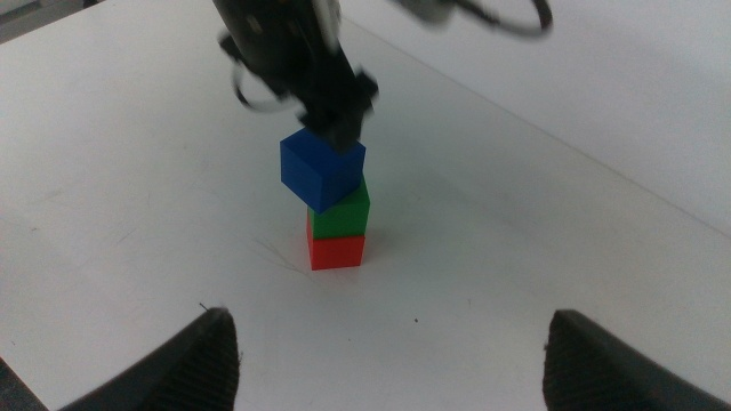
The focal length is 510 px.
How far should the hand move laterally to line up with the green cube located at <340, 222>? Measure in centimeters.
left by 2.8
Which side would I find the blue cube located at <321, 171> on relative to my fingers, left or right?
left
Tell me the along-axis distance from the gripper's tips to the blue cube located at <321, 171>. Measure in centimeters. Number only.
29.4
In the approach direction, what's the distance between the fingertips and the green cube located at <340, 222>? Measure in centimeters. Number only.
33.6
